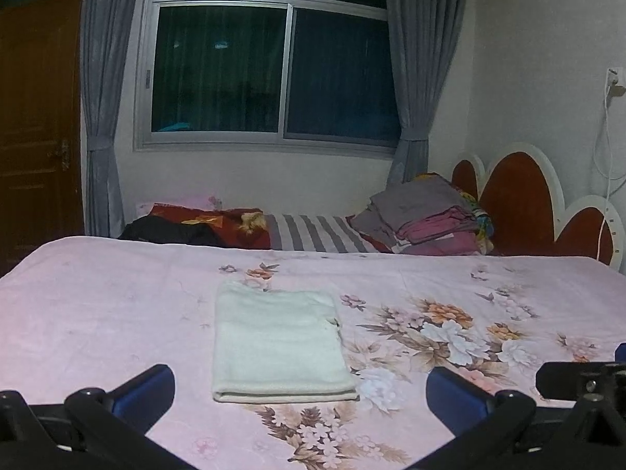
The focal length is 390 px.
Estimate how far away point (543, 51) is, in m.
1.443
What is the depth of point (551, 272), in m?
0.973
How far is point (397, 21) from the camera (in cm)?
191.8
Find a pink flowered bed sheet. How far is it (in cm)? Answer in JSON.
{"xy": [78, 319], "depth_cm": 54.7}
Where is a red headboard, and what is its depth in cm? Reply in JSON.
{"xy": [520, 200], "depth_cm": 170.2}
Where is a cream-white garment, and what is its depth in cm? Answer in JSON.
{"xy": [281, 343], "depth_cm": 52.6}
